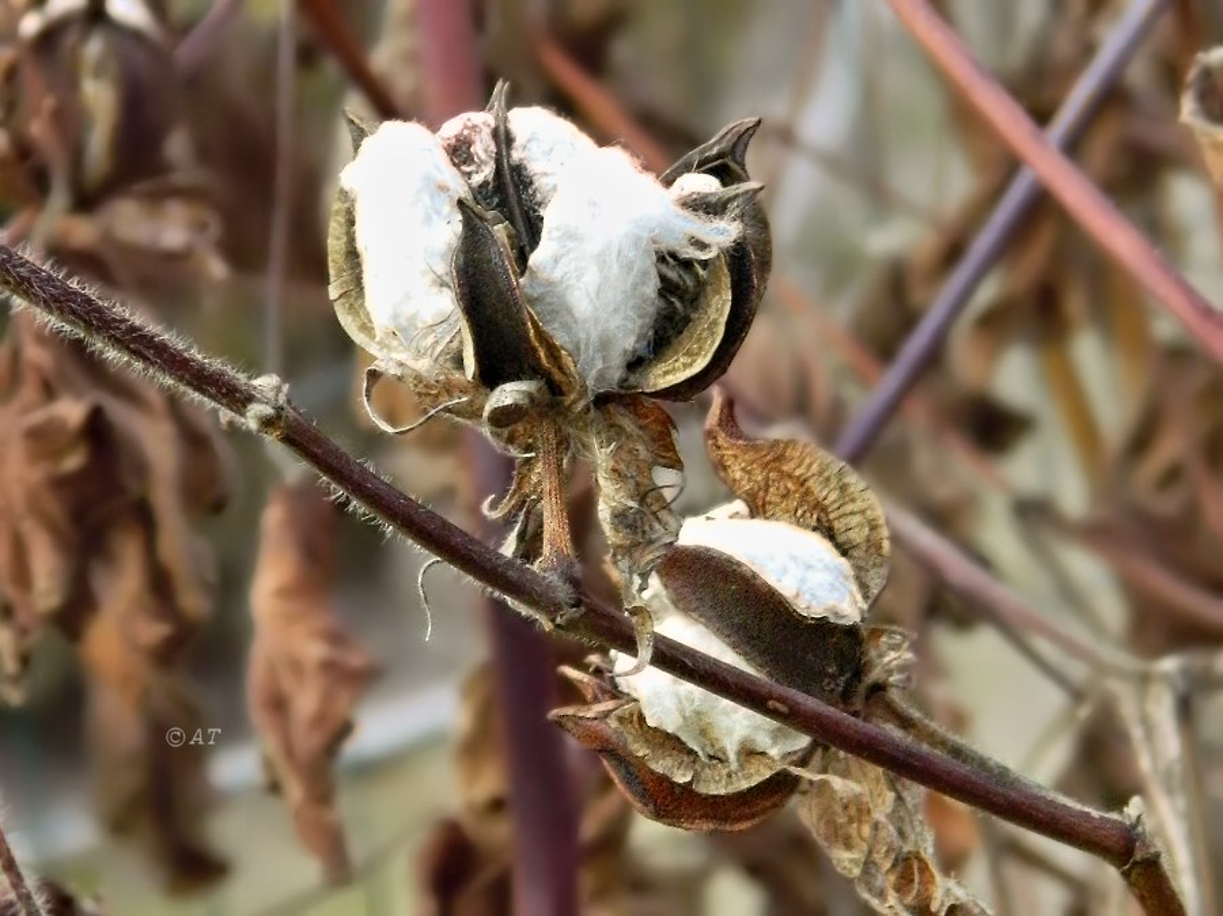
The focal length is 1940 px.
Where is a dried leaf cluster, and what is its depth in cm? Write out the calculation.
Pixel: (302, 666)
Edges: (288, 484), (332, 881)
Size in pixels = √((332 − 288)² + (881 − 484)²) = 399 px
Physical size ≈ 6.0 cm
Depth = focal length × physical size / size in pixels = 1940 × 6.0 / 399 = 29.2 cm
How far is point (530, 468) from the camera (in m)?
0.182
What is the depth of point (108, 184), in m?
0.303
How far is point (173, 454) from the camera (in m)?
0.298
